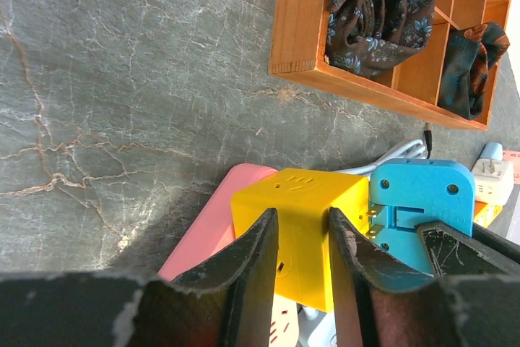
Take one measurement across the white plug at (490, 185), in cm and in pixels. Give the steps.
Actual size ≈ 7.3 cm
Edges: (488, 203), (495, 161)
Size in the image = √((495 − 488)² + (203 − 161)²) = 43 px
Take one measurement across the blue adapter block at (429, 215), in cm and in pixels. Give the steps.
Actual size ≈ 5.4 cm
Edges: (370, 213), (472, 218)
Size in the image = √((472 − 370)² + (218 − 213)²) = 102 px
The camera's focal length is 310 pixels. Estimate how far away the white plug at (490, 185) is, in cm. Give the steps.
Depth = focal length × actual size / size in the image = 310 × 7.3 / 43 = 52.6 cm
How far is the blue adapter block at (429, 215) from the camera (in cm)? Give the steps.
Depth = focal length × actual size / size in the image = 310 × 5.4 / 102 = 16.4 cm
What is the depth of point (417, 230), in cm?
17.2
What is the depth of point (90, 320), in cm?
3.1
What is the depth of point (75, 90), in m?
0.150
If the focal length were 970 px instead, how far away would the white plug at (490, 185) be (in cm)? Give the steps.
Depth = focal length × actual size / size in the image = 970 × 7.3 / 43 = 164.7 cm
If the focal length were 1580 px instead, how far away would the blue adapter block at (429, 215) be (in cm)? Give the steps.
Depth = focal length × actual size / size in the image = 1580 × 5.4 / 102 = 83.6 cm
